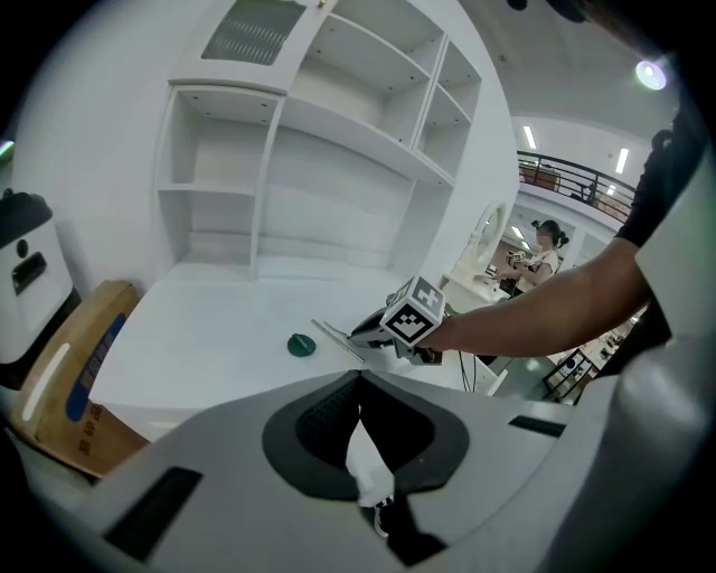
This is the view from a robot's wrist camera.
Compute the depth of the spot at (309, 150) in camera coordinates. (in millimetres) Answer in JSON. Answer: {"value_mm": 525}
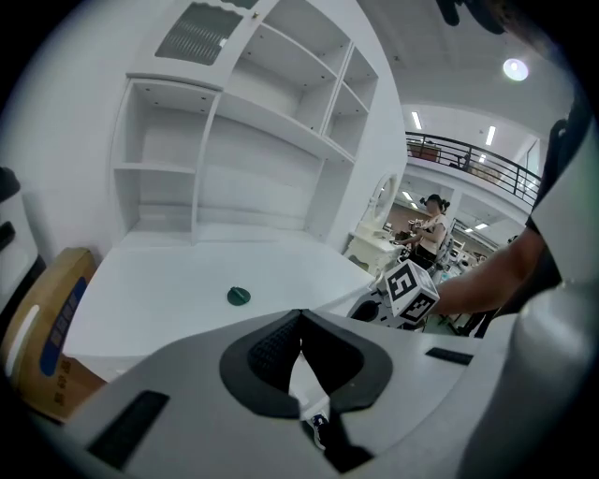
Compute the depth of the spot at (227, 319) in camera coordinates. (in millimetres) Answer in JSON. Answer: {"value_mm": 252}
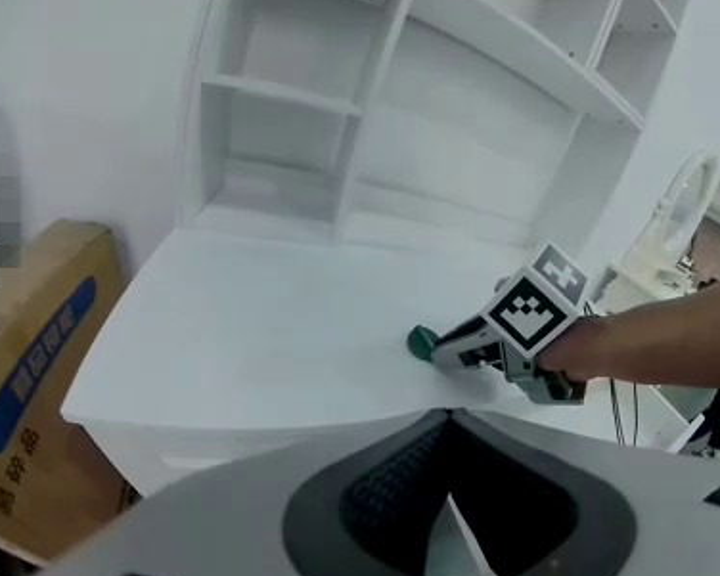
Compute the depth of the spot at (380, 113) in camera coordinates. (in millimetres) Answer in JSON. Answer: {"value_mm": 644}
